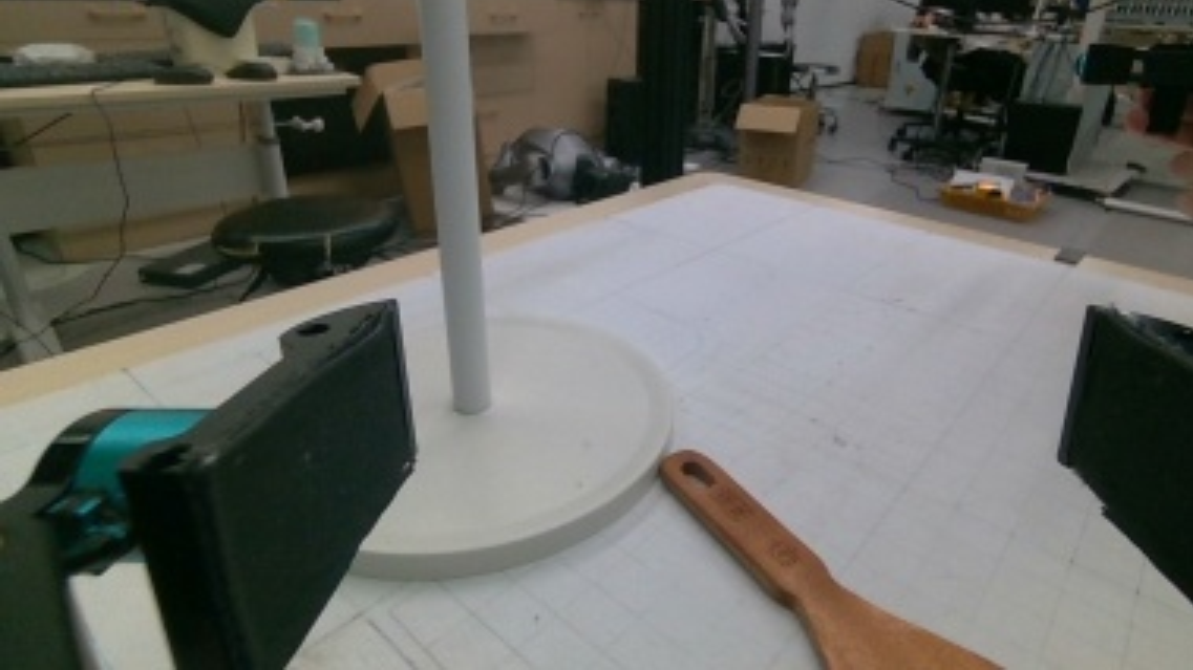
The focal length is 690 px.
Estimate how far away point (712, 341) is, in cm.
44.9
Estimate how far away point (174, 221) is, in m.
2.300
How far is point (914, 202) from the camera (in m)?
3.156
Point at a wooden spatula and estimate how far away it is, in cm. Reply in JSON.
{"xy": [864, 640], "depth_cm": 23.7}
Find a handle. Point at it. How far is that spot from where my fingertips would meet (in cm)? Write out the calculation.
Where the fingertips would meet: at (725, 337), depth ≈ 11.4 cm
Handle: at (785, 567), depth ≈ 26.4 cm
Ahead = object depth - fingertip depth = 26.4 - 11.4 = 15.0 cm
Right of the fingertips ≈ 3.6 cm
Down from the fingertips ≈ 9.9 cm
Distance = √(ahead² + right² + down²) = √(15.0² + 3.6² + 9.9²) = 18.3 cm
